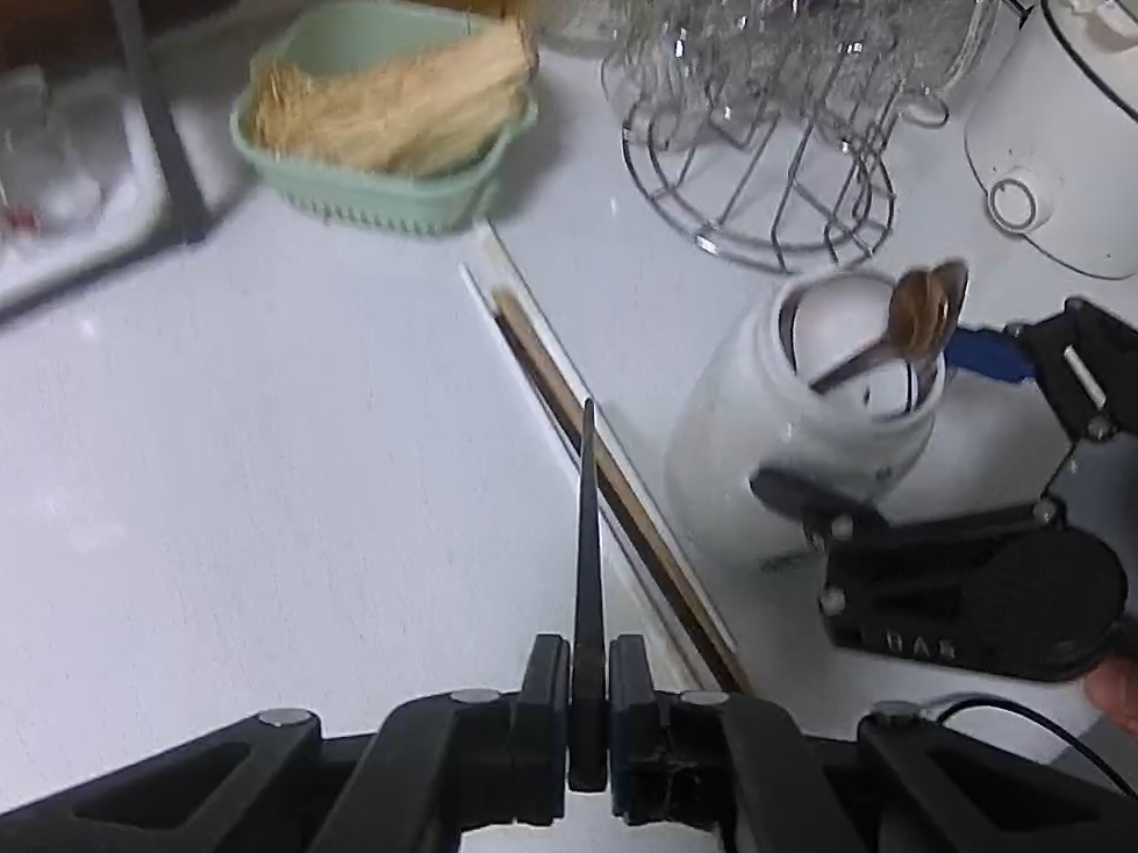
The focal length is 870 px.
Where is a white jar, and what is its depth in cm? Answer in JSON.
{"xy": [750, 413], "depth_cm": 30.1}
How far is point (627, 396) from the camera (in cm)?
41.6
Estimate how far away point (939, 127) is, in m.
0.556
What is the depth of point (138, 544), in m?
0.347
